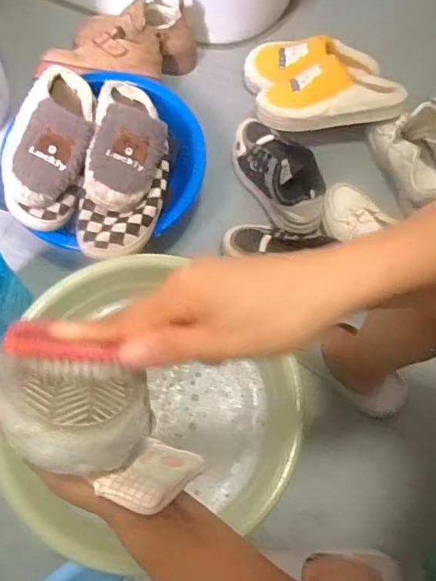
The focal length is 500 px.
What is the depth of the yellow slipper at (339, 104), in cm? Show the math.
Edges: (254, 108), (403, 86)
Physical size parallel to the image plane ≈ 26.4 cm
Size in pixels = √((403 − 254)² + (108 − 86)²) = 151 px
Depth = focal length × physical size / size in pixels = 500 × 26.4 / 151 = 87.4 cm
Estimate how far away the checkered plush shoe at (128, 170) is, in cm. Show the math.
Edges: (136, 86), (105, 259)
Physical size parallel to the image plane ≈ 27.5 cm
Size in pixels = √((136 − 105)² + (259 − 86)²) = 176 px
Depth = focal length × physical size / size in pixels = 500 × 27.5 / 176 = 78.1 cm
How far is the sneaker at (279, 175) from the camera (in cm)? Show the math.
Edges: (240, 122), (320, 230)
Physical size parallel to the image plane ≈ 23.1 cm
Size in pixels = √((320 − 240)² + (230 − 122)²) = 134 px
Depth = focal length × physical size / size in pixels = 500 × 23.1 / 134 = 86.2 cm
